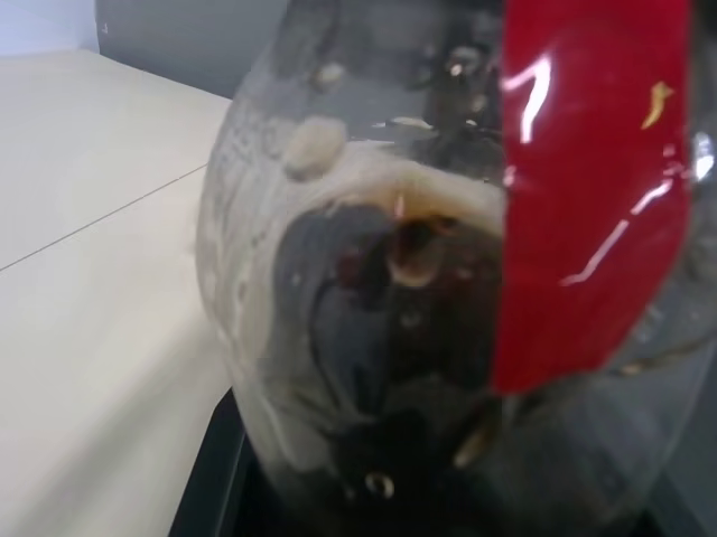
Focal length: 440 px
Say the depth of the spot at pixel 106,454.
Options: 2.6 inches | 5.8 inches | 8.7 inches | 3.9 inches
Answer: 8.7 inches
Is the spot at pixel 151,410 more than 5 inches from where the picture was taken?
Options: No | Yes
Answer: Yes
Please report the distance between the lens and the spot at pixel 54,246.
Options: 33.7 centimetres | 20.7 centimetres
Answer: 33.7 centimetres
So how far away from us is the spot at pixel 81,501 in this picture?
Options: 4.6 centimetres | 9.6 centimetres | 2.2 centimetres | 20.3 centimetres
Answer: 20.3 centimetres
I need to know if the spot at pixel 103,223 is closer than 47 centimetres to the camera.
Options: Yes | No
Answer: Yes
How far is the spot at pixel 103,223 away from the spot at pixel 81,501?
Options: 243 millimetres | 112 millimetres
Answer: 243 millimetres
